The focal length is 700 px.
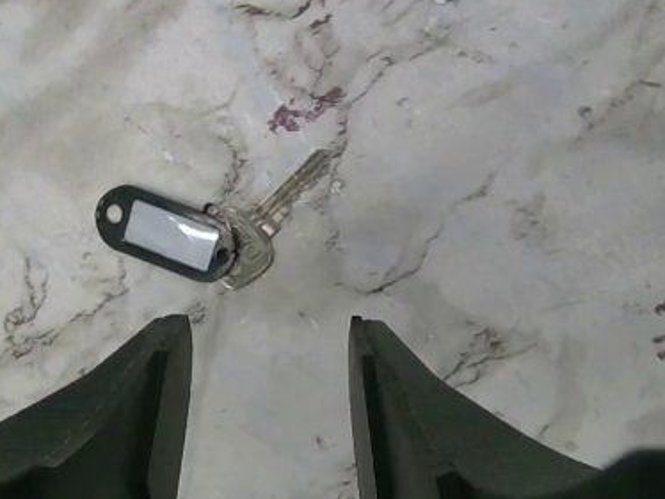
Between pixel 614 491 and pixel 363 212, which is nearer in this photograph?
pixel 614 491

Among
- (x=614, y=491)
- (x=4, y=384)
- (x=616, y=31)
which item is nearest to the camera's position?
(x=614, y=491)

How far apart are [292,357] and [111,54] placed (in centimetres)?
11.4

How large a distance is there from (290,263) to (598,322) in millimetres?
99

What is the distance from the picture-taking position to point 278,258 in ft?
0.737

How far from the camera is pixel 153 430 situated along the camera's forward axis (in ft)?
0.382

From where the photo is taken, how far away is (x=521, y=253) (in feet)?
0.728

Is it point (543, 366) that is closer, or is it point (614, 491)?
point (614, 491)

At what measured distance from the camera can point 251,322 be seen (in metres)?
0.228

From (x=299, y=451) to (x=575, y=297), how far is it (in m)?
0.103

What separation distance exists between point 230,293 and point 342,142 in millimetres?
61

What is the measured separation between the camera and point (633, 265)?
22.1 centimetres

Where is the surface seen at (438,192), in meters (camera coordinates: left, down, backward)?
(-0.033, -0.018, -0.220)

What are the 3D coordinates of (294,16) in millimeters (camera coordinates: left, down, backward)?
(12, -72, -214)

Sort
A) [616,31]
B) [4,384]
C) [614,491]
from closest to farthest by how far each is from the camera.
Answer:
1. [614,491]
2. [616,31]
3. [4,384]

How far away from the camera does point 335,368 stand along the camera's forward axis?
0.752 ft

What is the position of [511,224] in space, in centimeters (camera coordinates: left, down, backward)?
(-5.6, -0.8, -22.1)

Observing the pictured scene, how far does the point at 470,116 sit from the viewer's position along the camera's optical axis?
217mm

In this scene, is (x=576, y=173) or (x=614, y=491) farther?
(x=576, y=173)

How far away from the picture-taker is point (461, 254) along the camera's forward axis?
0.223 m

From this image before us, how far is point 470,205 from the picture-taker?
0.220 meters

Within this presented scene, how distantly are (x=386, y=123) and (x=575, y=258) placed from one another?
0.073 meters

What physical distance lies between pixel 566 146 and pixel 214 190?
11.1 centimetres
